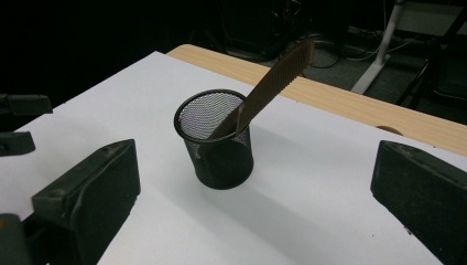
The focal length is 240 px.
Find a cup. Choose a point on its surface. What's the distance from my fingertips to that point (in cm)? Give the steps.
Where the fingertips would meet: at (251, 150), depth ≈ 11.2 cm
Cup: at (220, 156), depth ≈ 26.4 cm
Ahead = object depth - fingertip depth = 26.4 - 11.2 = 15.2 cm
Right of the fingertips ≈ -2.2 cm
Down from the fingertips ≈ 1.7 cm
Total distance = √(ahead² + right² + down²) = √(15.2² + (-2.2)² + 1.7²) = 15.5 cm
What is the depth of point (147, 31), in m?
1.382
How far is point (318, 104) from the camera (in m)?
0.437
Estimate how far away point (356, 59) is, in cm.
162.1
